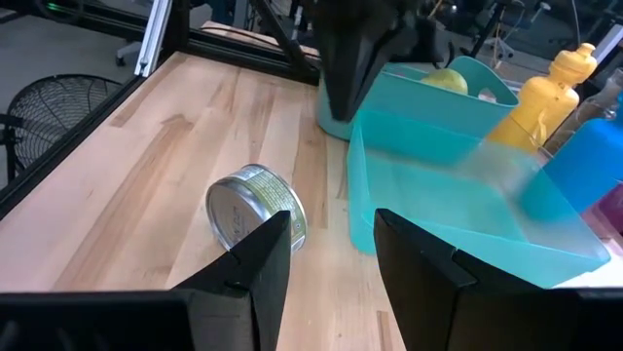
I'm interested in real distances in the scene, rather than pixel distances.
the spot at (107, 282) / the spot at (235, 254) distance	9 inches
closer to viewer the spot at (312, 155) vs the spot at (287, 42)	the spot at (312, 155)
the spot at (586, 67) or the spot at (235, 254) in front	the spot at (235, 254)
